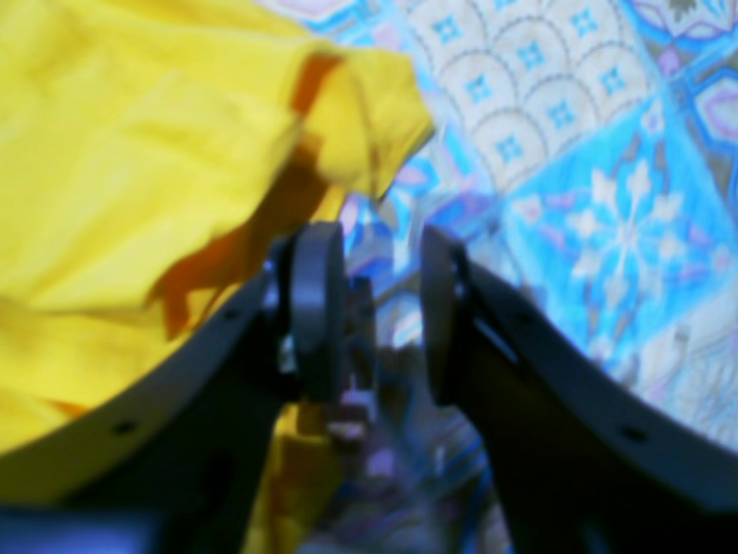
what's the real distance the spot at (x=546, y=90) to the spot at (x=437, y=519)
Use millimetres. About 192 millimetres.
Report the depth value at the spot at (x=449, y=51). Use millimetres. About 178 millimetres.
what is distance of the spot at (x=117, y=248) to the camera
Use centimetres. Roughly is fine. About 13 centimetres.
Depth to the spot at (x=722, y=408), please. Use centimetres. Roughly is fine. About 20 centimetres.
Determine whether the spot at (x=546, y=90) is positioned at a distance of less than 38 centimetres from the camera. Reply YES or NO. YES.
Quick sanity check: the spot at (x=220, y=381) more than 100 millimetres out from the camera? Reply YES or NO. NO.
